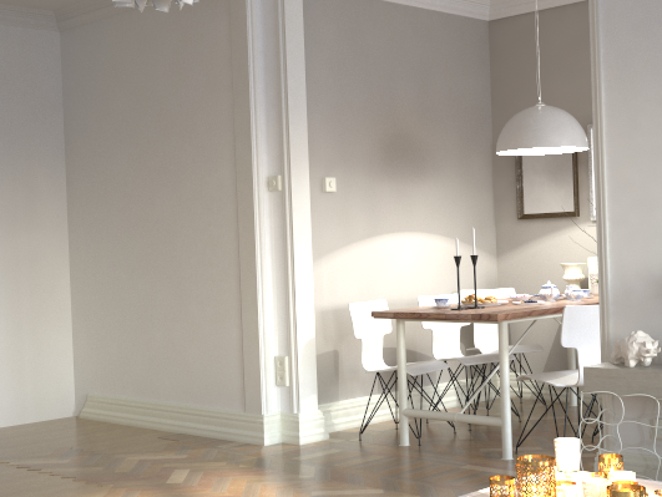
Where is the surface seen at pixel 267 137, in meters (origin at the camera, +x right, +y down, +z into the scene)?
(-0.37, -0.64, 6.35)

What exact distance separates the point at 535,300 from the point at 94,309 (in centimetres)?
297

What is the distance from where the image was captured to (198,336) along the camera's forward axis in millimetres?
6677

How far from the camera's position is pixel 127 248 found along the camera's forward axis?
717 centimetres

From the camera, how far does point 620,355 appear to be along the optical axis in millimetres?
4587

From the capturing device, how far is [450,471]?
534cm

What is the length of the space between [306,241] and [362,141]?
0.92 meters

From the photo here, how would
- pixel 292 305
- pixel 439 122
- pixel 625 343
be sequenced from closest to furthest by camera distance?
pixel 625 343
pixel 292 305
pixel 439 122

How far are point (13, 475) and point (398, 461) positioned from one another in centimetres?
198

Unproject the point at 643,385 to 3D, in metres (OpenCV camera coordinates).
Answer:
(1.24, 0.55, 4.39)

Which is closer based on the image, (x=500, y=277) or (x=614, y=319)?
(x=614, y=319)

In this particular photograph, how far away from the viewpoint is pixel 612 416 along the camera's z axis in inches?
190

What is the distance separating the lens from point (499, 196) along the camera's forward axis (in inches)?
309

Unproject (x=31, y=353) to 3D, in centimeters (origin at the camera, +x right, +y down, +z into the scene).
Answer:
(-202, 71, 745)

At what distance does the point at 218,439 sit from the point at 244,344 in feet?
2.01

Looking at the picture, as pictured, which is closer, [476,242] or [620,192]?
[620,192]

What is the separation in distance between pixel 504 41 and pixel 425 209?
1405mm

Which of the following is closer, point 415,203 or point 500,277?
point 415,203

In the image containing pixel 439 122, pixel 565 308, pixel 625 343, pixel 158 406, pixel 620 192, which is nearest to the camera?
pixel 625 343

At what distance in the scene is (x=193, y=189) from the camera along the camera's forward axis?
6.67 meters

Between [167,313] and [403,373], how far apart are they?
166cm

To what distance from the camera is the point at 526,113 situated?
249 inches

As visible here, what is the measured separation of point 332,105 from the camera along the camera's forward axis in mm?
6733
